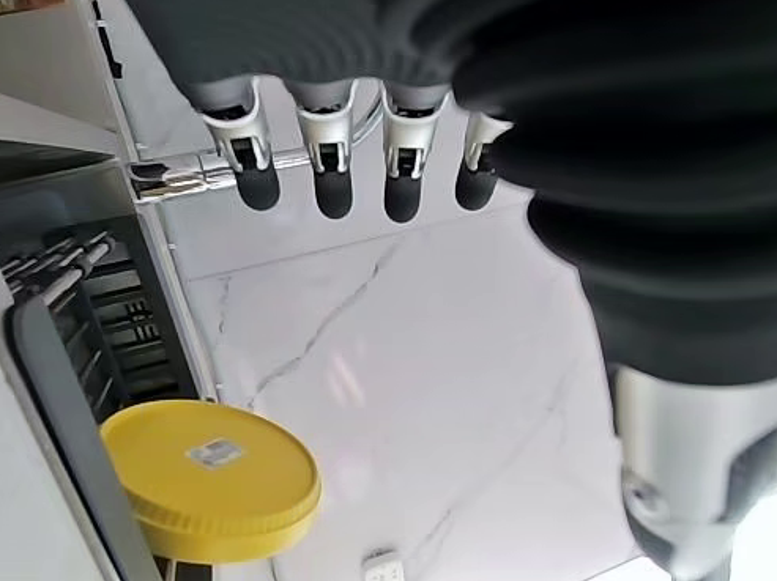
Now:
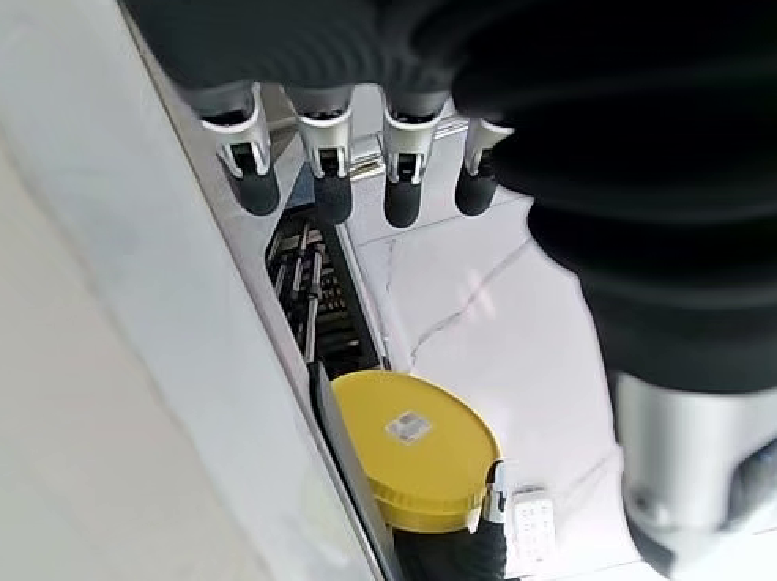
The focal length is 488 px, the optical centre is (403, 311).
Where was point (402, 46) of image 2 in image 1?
on the gripper
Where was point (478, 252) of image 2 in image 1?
[319, 292]
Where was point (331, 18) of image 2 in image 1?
on the gripper
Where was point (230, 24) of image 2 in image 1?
on the gripper
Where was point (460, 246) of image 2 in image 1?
[301, 285]
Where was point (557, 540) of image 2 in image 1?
out of view
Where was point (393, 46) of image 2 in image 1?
on the gripper
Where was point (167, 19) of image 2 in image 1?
on the gripper
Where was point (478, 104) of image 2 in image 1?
on the gripper
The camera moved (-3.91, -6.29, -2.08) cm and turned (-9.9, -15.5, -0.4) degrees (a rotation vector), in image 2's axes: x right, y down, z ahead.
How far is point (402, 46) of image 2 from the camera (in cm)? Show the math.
Match in image 1: it moves with the camera, so can't triangulate
Depth by eye ≈ 6.3 cm
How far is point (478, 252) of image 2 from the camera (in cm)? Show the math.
Match in image 1: (319, 292)
Lens distortion: small
Without the rotation = (319, 292) rotated by (9.9, 15.5, 0.4) degrees = (452, 206)
Parallax in y = 206 − 252 = -46 px
Pixels from centre = 206 − 311 = -105 px
Depth = (focal length × move down − pixels from centre × move ahead) / parallax = (488 × (-6.29) − (-105) × (-2.08)) / (-46) = (-3069.52 − 218.4) / (-46) = -3287.92 / (-46) = 71.5 cm
